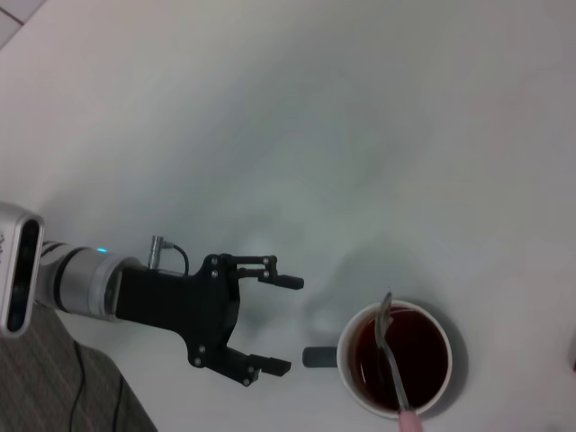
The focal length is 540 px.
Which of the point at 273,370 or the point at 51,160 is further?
the point at 51,160

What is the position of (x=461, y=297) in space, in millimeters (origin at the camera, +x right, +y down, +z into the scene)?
(137, 66, 450)

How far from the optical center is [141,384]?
0.529 meters

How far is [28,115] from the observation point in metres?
0.666

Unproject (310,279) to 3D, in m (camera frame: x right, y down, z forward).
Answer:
(0.015, 0.057, 0.498)

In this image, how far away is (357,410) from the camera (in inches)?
17.99

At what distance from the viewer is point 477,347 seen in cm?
43.8

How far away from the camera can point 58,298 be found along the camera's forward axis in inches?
17.68

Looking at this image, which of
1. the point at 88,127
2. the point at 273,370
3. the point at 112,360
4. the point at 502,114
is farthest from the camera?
the point at 88,127

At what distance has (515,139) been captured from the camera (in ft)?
1.532

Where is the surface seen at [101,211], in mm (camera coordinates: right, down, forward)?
(-209, -7, 595)

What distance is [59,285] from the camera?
0.446 meters

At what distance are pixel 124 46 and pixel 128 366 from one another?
36.4 centimetres

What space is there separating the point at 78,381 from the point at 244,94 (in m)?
1.123

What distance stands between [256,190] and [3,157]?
1.117ft

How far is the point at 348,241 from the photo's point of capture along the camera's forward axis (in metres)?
0.494

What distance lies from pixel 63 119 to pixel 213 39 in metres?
0.204

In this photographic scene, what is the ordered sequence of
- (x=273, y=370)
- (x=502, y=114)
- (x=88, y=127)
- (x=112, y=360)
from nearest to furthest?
(x=273, y=370), (x=502, y=114), (x=112, y=360), (x=88, y=127)

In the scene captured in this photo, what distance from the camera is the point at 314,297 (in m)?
0.492

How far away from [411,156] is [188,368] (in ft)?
0.941

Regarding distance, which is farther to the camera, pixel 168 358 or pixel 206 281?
pixel 168 358

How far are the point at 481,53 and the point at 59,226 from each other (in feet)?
1.541
